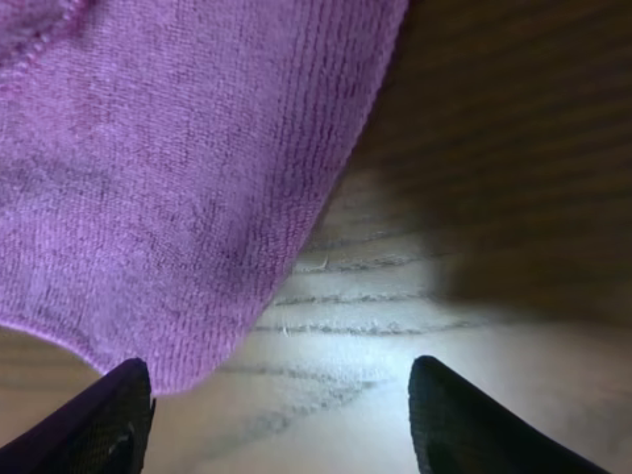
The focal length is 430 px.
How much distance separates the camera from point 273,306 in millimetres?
126

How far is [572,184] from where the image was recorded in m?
0.095

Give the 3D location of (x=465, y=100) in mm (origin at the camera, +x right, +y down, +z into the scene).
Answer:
(32, -30, 97)

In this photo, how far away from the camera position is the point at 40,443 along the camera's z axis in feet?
0.187

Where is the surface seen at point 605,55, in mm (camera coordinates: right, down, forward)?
(56, -35, 88)

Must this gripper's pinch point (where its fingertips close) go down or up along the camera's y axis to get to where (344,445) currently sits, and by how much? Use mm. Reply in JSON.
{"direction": "down", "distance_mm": 29}

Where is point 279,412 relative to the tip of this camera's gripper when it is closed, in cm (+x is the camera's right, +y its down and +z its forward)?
(-0.2, 2.2, 4.1)

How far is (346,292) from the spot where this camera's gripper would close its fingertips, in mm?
35

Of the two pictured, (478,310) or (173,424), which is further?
(173,424)

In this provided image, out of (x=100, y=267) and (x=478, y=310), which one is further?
(x=100, y=267)

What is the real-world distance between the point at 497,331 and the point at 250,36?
94 millimetres

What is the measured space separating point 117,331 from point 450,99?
12.5 centimetres

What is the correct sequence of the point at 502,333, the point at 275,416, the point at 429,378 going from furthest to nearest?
the point at 275,416 > the point at 502,333 > the point at 429,378

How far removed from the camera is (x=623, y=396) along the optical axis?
0.341ft

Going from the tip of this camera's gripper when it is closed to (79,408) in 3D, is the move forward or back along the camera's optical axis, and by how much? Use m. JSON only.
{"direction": "back", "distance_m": 0.027}

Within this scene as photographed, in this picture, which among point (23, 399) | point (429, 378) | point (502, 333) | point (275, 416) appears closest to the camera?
point (429, 378)

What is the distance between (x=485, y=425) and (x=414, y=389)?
0.102 ft

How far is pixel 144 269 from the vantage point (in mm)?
133

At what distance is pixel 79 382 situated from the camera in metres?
0.163

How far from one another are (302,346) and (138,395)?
5.3cm

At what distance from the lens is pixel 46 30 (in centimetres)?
11.6

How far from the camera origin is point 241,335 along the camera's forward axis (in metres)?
0.131

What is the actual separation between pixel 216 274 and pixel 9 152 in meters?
0.084

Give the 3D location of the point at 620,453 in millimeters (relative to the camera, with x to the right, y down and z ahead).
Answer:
(71, 51, 108)

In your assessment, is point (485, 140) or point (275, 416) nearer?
point (485, 140)

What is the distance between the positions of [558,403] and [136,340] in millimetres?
124

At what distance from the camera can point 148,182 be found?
4.85 inches
